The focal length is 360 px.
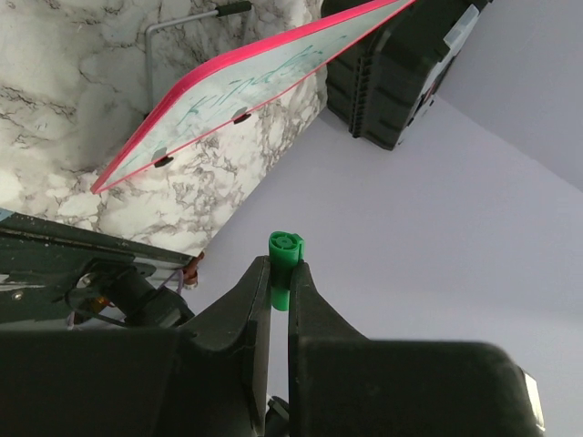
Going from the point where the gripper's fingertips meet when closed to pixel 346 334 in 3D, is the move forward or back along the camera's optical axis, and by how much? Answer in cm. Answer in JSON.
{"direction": "back", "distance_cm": 7.4}

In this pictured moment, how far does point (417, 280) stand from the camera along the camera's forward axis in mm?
866

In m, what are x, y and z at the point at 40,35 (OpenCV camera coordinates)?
(-0.191, -0.141, 0.266)

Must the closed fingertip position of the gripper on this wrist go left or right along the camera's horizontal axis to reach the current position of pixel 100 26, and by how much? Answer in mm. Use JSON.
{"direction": "left", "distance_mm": 157}

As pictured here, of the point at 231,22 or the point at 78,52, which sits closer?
the point at 78,52

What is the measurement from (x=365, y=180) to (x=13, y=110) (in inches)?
29.78

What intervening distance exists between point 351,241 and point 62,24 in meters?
0.730

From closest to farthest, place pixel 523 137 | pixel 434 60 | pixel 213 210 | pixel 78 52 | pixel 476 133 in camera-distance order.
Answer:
1. pixel 78 52
2. pixel 434 60
3. pixel 213 210
4. pixel 523 137
5. pixel 476 133

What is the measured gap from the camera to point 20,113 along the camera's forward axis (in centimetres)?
29.2

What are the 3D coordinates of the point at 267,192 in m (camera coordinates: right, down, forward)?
(-0.069, -0.079, 0.932)

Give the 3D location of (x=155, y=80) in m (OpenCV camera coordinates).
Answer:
(-0.152, -0.157, 0.389)

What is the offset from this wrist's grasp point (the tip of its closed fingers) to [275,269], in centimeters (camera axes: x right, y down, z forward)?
(0.0, -0.2, -2.3)

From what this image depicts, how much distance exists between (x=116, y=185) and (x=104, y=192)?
0.058ft

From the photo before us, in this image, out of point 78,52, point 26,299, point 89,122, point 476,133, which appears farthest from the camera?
point 476,133

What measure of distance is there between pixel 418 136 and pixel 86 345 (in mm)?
987

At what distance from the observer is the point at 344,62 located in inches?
26.11

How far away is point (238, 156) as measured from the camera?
0.696m

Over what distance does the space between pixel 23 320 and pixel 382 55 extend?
64.2 centimetres

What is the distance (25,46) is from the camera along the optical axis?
0.263 meters

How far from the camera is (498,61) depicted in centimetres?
71.4

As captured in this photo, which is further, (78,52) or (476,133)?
(476,133)

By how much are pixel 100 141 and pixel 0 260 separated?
6.55 inches

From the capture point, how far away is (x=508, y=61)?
2.295 ft

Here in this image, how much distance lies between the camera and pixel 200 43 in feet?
1.341

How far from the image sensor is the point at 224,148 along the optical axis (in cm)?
63.0

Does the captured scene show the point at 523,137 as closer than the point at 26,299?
No

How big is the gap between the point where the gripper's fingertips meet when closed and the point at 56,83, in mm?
282
